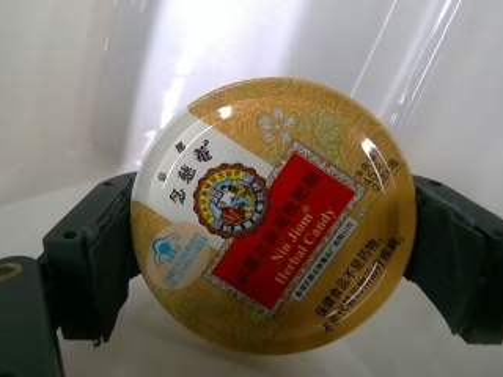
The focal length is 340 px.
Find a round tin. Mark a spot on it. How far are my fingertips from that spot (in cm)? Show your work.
Where the fingertips would meet: pixel (261, 194), depth ~ 11.2 cm
Round tin: pixel (274, 200), depth ~ 8.0 cm
Forward = object depth - fingertip depth = 8.0 - 11.2 = -3.2 cm
Right of the fingertips ~ 0.0 cm
Down from the fingertips ~ 0.1 cm
Straight-line distance = sqrt(forward**2 + right**2 + down**2) = sqrt((-3.2)**2 + 0.0**2 + 0.1**2) = 3.2 cm
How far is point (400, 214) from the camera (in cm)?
8.1
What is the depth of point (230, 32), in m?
0.162
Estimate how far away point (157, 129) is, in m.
0.177
